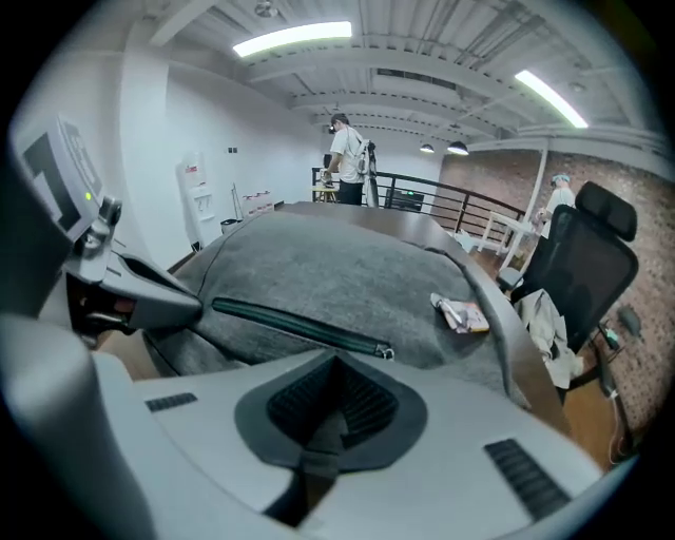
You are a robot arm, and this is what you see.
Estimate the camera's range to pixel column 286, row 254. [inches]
6.5 in

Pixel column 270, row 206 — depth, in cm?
319.9 cm

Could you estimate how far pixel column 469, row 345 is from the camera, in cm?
13.3 cm

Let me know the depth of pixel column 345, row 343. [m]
0.108 m

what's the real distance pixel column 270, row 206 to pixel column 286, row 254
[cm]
359.9 cm

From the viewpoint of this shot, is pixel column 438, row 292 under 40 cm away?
yes

